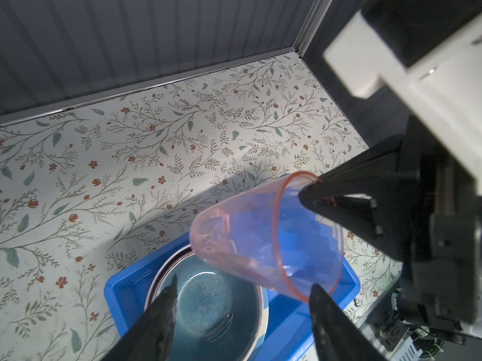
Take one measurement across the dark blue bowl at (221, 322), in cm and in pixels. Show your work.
Real size ~ 15.2 cm
Edge pixels: (151, 286), (258, 348)
Size in pixels = sqrt((258 - 151)**2 + (348 - 286)**2) = 124 px
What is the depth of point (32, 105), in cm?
46.2
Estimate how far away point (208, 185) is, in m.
0.477
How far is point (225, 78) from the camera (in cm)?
61.1
